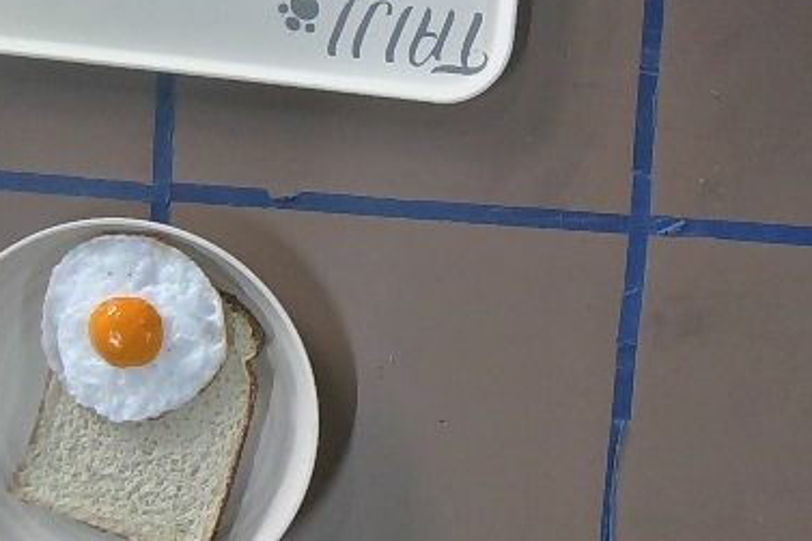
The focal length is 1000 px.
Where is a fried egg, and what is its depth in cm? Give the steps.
Location: (132, 328)
Edge pixels: (42, 328), (225, 328)
Apparent size = 225 - 42 = 183 px
Actual size: about 9.1 cm
Distance from the camera = focal length * actual size / apparent size = 1000 * 9.1 / 183 = 49.7 cm
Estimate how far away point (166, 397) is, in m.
0.490
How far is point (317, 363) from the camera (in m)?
0.515
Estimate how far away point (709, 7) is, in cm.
50.0
